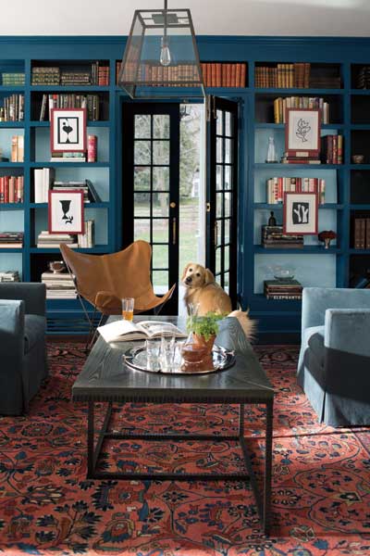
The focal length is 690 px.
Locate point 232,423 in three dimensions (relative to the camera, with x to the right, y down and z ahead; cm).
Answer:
(27, 83, 396)

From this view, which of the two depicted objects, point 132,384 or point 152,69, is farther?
point 152,69

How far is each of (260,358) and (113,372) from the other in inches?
109

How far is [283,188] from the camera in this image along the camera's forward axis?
641 centimetres

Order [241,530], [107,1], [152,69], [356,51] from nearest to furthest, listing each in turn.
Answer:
[241,530] → [152,69] → [107,1] → [356,51]

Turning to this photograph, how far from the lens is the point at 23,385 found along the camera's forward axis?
13.3ft

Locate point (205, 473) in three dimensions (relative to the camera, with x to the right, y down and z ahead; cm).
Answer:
(10, 90, 320)

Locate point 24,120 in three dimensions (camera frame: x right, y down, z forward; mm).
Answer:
(-1448, -1423, 6238)

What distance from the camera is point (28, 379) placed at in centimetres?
416

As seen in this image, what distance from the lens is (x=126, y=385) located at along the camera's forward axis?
283 centimetres

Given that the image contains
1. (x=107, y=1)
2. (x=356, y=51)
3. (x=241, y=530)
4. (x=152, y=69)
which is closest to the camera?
(x=241, y=530)

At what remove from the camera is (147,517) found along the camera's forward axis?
110 inches

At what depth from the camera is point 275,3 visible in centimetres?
516

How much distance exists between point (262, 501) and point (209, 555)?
0.46 metres

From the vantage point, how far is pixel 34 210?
655 centimetres

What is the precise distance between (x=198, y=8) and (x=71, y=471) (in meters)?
3.62

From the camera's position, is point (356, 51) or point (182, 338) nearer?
point (182, 338)

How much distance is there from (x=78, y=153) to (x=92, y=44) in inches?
38.1

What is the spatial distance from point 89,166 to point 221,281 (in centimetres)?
165

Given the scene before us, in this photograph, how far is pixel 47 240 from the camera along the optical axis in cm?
636

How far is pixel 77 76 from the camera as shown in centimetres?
625

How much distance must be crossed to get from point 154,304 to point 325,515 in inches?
120

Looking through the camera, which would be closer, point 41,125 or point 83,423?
point 83,423
